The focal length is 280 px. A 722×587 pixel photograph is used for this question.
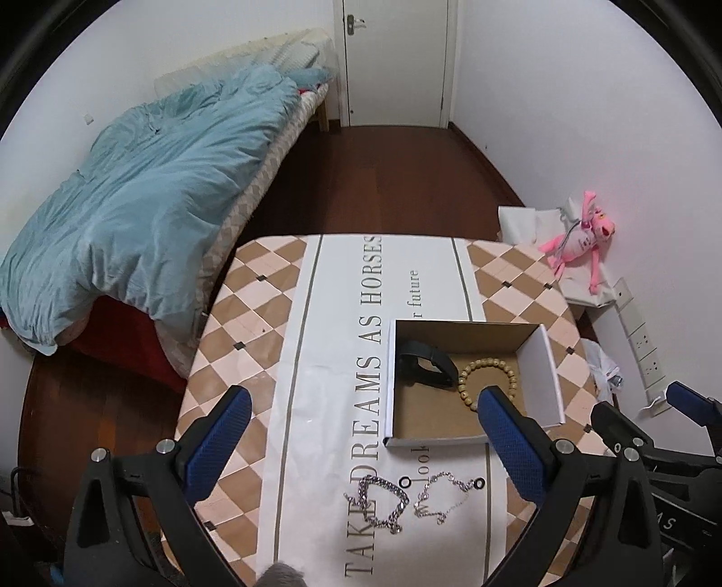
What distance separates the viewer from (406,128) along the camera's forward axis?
6.507 feet

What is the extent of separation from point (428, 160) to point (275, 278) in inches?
62.52

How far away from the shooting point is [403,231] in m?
1.169

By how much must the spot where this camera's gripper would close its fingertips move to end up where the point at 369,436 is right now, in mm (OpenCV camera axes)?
(7, 106, 149)

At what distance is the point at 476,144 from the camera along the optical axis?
1607mm

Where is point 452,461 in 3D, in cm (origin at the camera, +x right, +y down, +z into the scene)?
(9.8, 16.8, 25.8)

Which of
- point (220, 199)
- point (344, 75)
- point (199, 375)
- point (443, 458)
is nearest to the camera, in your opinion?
point (443, 458)

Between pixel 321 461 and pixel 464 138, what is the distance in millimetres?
2265

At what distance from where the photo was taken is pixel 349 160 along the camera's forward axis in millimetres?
1589

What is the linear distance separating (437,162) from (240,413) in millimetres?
1843

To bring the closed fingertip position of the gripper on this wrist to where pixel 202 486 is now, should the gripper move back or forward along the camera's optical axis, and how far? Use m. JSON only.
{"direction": "back", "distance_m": 0.069}

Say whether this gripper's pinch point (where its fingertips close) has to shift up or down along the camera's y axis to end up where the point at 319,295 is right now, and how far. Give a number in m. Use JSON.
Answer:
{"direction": "up", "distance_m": 0.052}

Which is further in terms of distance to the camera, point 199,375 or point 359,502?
point 199,375

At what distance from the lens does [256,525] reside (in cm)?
21.4

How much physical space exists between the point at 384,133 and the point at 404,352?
2149 millimetres

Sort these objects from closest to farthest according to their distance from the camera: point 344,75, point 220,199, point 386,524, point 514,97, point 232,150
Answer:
point 386,524 < point 220,199 < point 232,150 < point 514,97 < point 344,75

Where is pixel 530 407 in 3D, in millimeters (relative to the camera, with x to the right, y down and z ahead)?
(200, 121, 272)

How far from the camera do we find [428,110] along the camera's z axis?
6.194 ft

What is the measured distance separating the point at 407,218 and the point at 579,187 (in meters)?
0.783

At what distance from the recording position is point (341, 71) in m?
1.587

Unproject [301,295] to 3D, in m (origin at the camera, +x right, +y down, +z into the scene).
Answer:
(-0.089, -0.017, 0.394)

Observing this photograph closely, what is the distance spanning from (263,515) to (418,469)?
17.7 centimetres

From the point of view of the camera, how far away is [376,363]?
0.331m

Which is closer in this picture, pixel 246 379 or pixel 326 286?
pixel 246 379

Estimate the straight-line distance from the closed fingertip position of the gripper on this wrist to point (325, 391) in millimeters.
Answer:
196

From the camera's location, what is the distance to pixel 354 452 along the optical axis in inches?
10.59

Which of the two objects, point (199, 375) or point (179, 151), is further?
point (179, 151)
